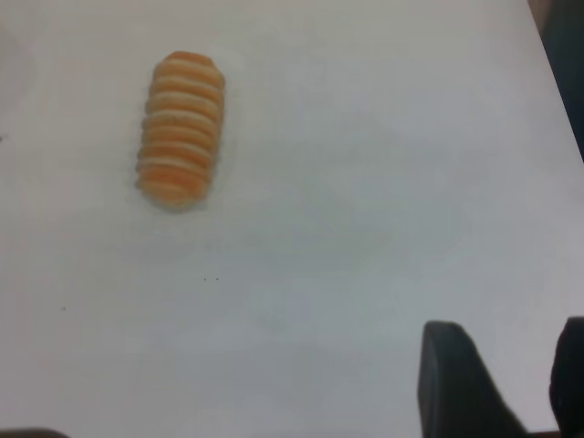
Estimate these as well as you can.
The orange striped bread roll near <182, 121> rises 4.2 cm from the table.
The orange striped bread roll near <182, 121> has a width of 6.1 cm.
